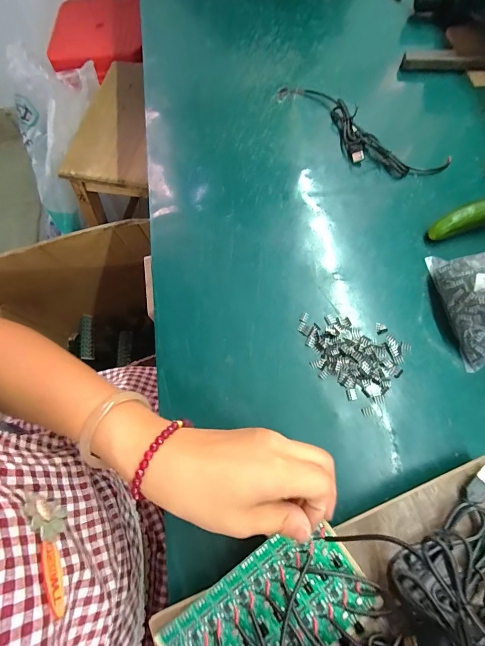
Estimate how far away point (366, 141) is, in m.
0.413
